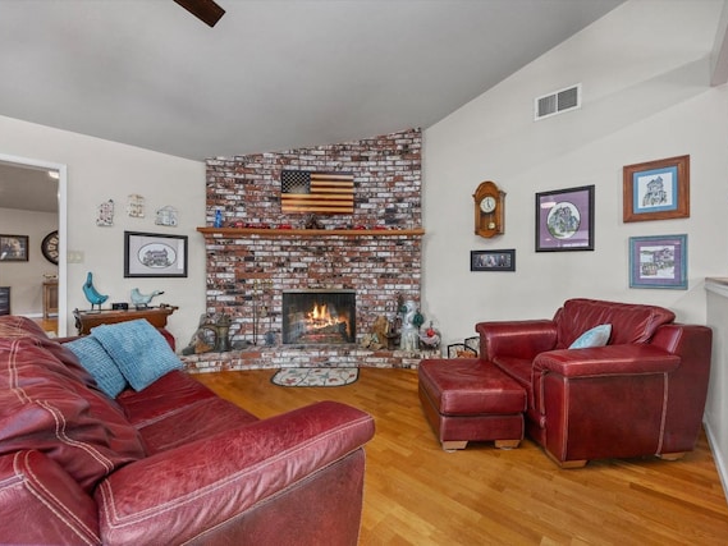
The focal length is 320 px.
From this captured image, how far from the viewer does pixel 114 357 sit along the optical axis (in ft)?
5.90

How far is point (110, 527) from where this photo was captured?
1.91 feet

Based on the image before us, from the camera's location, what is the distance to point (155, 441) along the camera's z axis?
1315mm

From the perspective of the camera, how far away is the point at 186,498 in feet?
2.17

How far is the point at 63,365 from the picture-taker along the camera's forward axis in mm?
1221

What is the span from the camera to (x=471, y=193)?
3.48 metres

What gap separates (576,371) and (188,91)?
3543 millimetres

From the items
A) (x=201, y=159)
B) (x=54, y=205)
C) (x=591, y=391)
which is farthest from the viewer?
(x=54, y=205)

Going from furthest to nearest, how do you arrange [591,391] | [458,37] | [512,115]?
[512,115] → [458,37] → [591,391]

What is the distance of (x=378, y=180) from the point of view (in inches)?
156

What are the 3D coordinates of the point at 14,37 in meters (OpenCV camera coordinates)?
(-2.24, -1.51, 2.14)

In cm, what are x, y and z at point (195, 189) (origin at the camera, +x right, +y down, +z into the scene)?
(-203, -101, 391)

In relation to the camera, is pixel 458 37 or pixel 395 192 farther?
pixel 395 192

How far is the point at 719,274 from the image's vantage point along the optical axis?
7.01 ft

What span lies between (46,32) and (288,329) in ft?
10.3

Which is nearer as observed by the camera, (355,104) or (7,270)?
(355,104)

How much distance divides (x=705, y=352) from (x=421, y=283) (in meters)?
2.52

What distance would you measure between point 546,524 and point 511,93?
354 centimetres

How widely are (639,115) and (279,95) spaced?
3.05 metres

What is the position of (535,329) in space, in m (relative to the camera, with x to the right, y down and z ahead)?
(1.41, 0.46, 2.52)

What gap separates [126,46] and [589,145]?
369 centimetres

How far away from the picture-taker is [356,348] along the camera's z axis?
3664 mm
